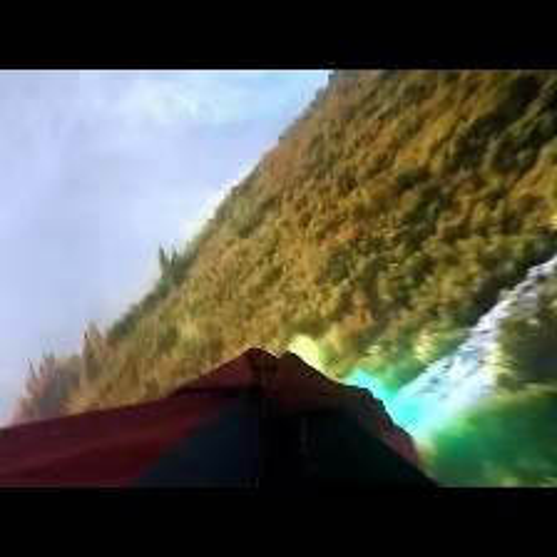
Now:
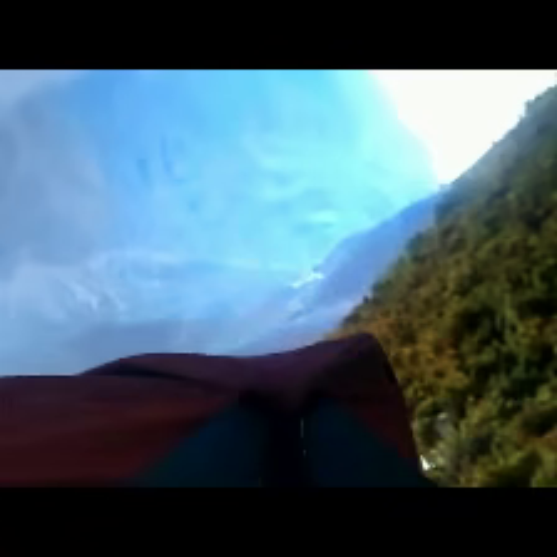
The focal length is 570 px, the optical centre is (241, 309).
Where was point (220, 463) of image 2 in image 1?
on the gripper
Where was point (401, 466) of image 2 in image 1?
on the gripper
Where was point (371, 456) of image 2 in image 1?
on the gripper
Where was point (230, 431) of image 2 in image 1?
on the gripper
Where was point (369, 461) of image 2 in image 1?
on the gripper
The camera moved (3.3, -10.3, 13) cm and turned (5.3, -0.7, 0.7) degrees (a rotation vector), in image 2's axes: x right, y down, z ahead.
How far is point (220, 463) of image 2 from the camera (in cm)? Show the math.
Match in image 1: it moves with the camera, so can't triangulate
Depth ≈ 10.7 cm
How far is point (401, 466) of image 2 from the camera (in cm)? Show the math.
Match in image 1: it moves with the camera, so can't triangulate
Depth ≈ 10.6 cm
